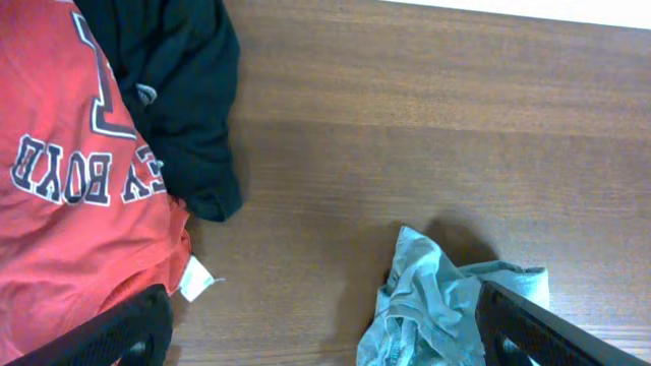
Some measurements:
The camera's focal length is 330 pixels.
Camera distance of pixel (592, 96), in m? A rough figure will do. I'd say 0.42 meters.
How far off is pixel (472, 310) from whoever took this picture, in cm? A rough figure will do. Roughly 32 centimeters from the viewpoint.
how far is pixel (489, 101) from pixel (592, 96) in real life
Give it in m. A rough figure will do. I'd say 0.15 meters.
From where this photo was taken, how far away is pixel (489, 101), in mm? Somewhere near 399 millimeters.
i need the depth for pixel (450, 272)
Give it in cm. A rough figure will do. That's 35 centimeters.
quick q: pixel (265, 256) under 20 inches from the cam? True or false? true
